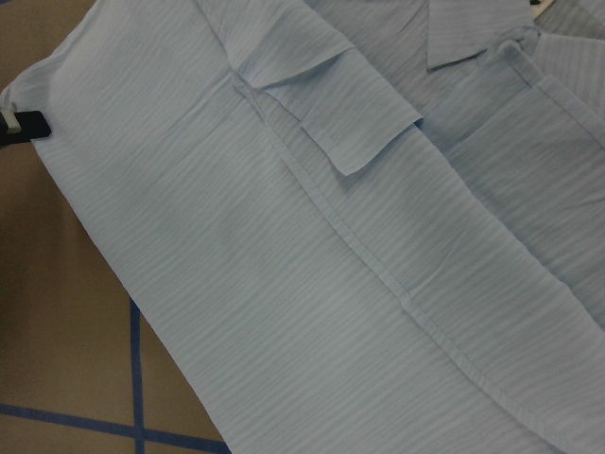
Q: Report the depth value at the spot at pixel x=220, y=104.
A: 323 millimetres
Q: Of the spot at pixel x=148, y=265 and the spot at pixel x=567, y=177, which sits deeper in the scene?
A: the spot at pixel x=148, y=265
Q: Which sits closer to the camera, the spot at pixel x=564, y=156 or the spot at pixel x=171, y=235, in this frame?
A: the spot at pixel x=564, y=156
